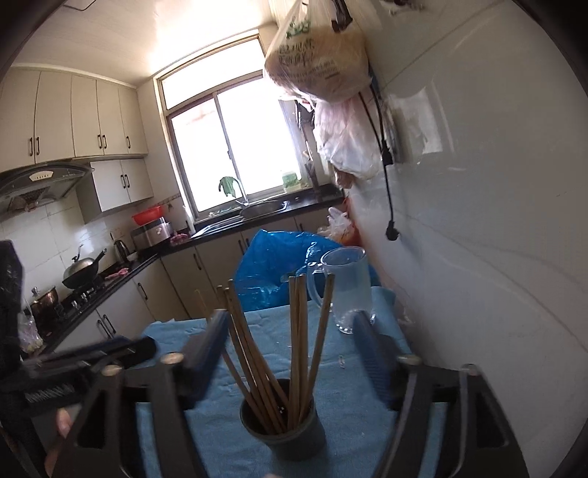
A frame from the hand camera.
Checking the point at <112, 159> against the point at <385, 210>, the one with less depth is the point at <385, 210>.
The z-distance from the camera to the point at <467, 310> is 0.9 ft.
distance from the point at <112, 159> to the point at <186, 175> is roughly 2.6 ft
In camera coordinates, the point at <176, 292> has a depth of 5.5 ft.
The point at <258, 435> lies at roughly 0.6 ft from the camera.
The point at <186, 175> is at a depth of 6.5 ft.
The point at <203, 265> is at a depth of 5.1 ft.
